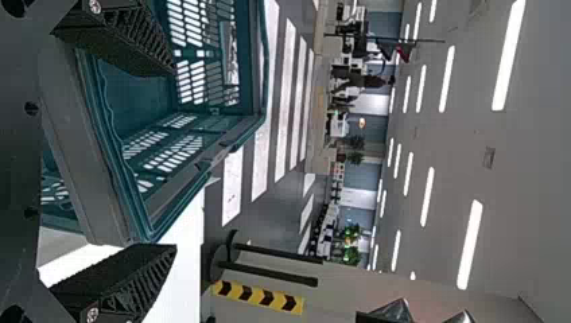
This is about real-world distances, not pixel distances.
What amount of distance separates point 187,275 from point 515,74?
3999 millimetres

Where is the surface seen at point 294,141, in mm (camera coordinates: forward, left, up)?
(5202, -152, 324)

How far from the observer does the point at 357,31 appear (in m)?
8.102

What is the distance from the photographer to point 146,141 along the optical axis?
37.6cm

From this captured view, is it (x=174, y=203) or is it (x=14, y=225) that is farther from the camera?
(x=174, y=203)

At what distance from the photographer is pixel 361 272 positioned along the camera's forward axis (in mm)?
2910

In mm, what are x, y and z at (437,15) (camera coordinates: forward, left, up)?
(7065, -3692, 3541)

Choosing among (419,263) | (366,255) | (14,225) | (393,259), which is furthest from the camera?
(366,255)

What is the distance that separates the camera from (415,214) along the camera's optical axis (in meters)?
6.974

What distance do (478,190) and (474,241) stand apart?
659 mm

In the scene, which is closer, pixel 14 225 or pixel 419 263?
pixel 14 225

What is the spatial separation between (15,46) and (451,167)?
559.6cm

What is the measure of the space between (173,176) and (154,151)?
83mm

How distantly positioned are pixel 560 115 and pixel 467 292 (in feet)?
5.757

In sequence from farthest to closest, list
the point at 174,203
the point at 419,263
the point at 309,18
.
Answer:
the point at 419,263
the point at 309,18
the point at 174,203

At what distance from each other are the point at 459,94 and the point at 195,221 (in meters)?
5.446

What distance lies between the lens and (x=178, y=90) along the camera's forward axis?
45.1 centimetres

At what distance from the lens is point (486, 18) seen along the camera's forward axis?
417.1 cm

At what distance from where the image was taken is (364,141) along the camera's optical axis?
13.624 metres

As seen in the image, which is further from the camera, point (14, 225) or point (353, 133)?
point (353, 133)

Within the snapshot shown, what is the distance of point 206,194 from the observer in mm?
2243

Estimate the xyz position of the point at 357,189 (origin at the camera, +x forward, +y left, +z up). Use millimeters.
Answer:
(13868, -3408, -1373)

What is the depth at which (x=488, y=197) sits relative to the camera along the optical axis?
348.5cm
